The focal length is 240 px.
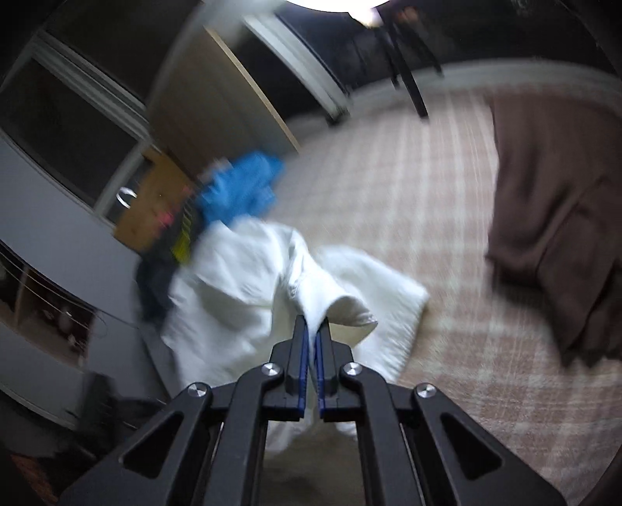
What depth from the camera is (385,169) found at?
34.5cm

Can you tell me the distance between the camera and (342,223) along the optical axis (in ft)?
1.132

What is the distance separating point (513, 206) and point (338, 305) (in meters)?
0.197

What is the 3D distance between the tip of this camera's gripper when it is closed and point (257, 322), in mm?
169

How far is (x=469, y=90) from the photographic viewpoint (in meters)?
0.306

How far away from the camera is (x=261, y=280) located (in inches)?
12.06

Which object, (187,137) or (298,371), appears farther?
(187,137)

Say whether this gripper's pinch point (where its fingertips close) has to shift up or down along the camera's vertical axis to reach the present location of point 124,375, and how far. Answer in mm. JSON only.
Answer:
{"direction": "down", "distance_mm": 394}

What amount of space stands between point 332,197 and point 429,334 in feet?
0.882

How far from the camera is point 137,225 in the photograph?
71.9 cm

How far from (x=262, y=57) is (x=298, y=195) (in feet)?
1.302

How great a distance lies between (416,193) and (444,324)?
0.174m

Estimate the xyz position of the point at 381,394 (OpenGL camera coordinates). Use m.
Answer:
(0.022, -0.042, -0.064)

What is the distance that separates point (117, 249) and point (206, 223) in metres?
0.575

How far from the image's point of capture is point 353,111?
0.520 meters

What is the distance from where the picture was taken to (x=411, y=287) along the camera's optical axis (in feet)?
0.747

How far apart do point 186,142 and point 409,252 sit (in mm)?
813

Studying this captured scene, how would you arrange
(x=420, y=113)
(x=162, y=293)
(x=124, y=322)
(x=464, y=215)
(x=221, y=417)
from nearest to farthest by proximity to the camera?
(x=221, y=417), (x=464, y=215), (x=420, y=113), (x=162, y=293), (x=124, y=322)

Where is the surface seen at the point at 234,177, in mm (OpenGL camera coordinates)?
(-167, 185, -490)

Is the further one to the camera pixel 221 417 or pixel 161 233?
pixel 161 233

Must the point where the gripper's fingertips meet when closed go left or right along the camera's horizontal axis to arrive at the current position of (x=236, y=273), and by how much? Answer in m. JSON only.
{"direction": "left", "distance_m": 0.105}

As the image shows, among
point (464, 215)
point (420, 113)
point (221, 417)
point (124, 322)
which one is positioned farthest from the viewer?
point (124, 322)

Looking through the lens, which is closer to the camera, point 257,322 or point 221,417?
point 221,417

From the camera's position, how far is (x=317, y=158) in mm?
498

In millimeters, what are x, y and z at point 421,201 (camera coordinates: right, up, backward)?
(142, 77, -278)

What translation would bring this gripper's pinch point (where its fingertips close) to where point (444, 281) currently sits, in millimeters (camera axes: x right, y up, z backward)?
(139, 15, -94)

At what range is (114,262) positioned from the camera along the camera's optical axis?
0.695 m
